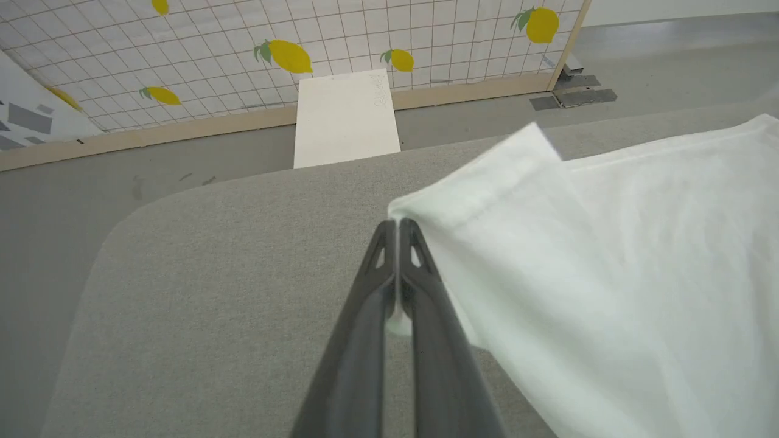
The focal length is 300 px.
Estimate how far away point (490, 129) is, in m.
0.822
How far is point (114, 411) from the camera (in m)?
0.225
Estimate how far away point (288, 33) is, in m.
0.646
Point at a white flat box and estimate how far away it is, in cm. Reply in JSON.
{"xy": [345, 118], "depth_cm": 67.1}
